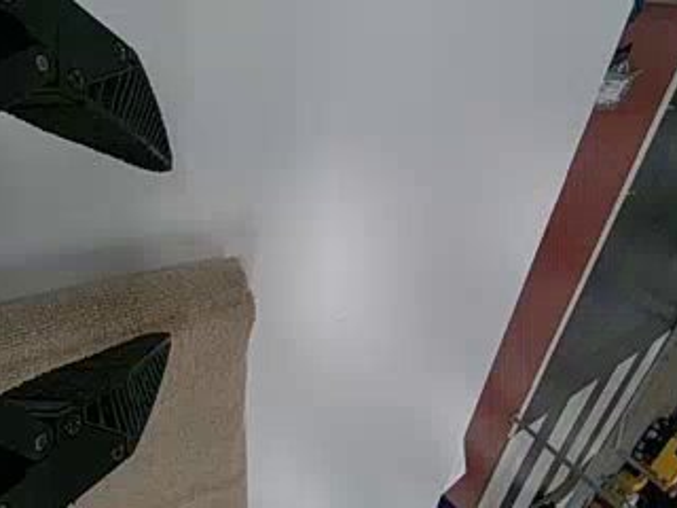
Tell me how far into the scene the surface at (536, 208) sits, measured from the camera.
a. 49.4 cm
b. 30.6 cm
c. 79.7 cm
a

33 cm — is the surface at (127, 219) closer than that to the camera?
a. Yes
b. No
a

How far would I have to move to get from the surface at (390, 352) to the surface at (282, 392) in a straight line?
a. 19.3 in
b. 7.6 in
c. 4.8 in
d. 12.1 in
c

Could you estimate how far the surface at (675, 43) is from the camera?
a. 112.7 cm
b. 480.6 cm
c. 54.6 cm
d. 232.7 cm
d

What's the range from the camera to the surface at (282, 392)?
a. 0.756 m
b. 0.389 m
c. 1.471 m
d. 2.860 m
b

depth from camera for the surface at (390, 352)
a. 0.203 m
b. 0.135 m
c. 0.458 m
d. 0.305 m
c

